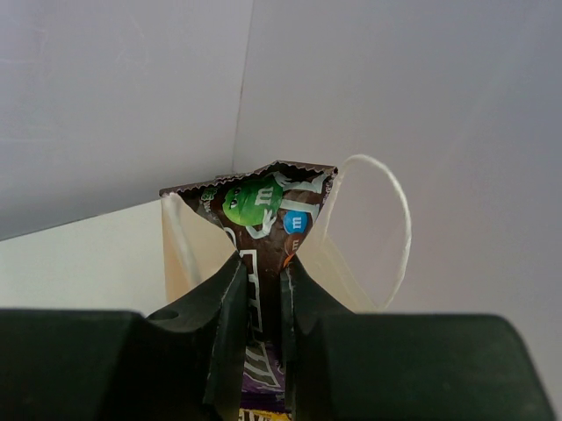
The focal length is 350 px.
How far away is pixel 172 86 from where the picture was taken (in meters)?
0.56

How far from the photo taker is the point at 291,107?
555mm

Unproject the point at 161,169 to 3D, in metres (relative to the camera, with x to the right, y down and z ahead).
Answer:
(-0.228, -0.087, 0.650)

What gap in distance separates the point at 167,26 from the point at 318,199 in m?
0.49

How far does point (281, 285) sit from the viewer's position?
0.10 meters

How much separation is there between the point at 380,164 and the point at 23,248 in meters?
0.53

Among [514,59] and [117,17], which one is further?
[117,17]

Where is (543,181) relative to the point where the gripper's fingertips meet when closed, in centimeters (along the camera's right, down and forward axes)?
(24.1, -4.7, 15.4)

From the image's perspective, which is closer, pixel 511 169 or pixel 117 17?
pixel 511 169

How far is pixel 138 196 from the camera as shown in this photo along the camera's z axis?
657 millimetres

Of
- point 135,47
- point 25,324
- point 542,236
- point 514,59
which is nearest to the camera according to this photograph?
point 25,324

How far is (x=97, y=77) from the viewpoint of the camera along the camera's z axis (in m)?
0.48

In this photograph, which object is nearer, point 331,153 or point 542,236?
point 542,236

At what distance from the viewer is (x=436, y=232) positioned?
0.41 meters

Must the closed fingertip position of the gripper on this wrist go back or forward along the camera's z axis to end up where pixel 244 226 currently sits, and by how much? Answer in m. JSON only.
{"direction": "back", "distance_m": 0.033}

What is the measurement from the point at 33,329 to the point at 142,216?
610 millimetres

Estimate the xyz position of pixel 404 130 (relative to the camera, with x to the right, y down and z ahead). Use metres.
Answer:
(0.145, -0.101, 0.404)

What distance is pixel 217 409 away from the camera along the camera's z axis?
0.07 metres

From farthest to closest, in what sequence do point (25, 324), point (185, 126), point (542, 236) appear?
point (185, 126) > point (542, 236) > point (25, 324)

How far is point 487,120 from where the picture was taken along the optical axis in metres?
0.33

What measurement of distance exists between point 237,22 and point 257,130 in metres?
0.18

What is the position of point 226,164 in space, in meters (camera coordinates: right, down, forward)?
(-0.119, -0.110, 0.741)

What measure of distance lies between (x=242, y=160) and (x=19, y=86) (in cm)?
38.2

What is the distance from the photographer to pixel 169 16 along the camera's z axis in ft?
1.59

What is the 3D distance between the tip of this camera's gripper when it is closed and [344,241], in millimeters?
415

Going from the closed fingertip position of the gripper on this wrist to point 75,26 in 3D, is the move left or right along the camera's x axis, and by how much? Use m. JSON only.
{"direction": "left", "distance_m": 0.254}

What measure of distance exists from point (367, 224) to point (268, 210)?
404 millimetres
